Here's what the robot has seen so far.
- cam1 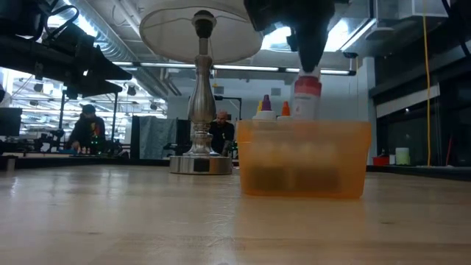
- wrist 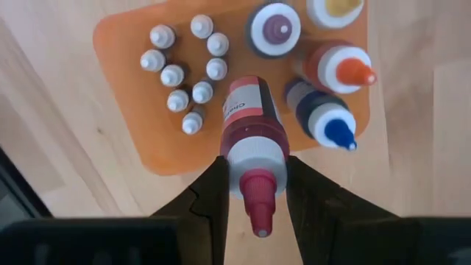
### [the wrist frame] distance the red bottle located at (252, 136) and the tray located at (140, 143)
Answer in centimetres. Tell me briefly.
Straight line: 19.7 cm.

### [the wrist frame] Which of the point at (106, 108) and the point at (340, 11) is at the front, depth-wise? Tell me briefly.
Should be the point at (340, 11).

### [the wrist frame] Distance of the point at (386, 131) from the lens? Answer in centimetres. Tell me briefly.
Maybe 25.5 cm.

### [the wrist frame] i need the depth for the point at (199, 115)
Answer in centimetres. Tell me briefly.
The camera is 22.1 cm from the point at (199, 115).

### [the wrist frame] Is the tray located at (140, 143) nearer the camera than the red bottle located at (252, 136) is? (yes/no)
No.

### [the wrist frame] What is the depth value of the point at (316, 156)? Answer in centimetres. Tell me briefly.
26.8 cm.

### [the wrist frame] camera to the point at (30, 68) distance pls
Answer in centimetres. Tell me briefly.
Estimated at 23.5 cm.

